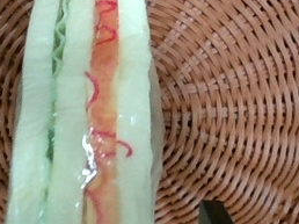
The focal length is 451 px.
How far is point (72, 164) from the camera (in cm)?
15.7
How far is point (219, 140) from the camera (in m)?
0.236
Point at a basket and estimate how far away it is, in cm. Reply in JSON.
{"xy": [287, 11], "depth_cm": 22.1}
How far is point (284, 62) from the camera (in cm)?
22.4
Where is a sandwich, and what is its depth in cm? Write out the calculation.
Location: (82, 163)
Endpoints: (13, 146), (160, 151)
Size in the image = √((160 - 13)² + (151 - 146)²) = 147 px
Real size ≈ 5.5 cm
Depth = focal length × real size / size in the image = 451 × 5.5 / 147 = 16.9 cm
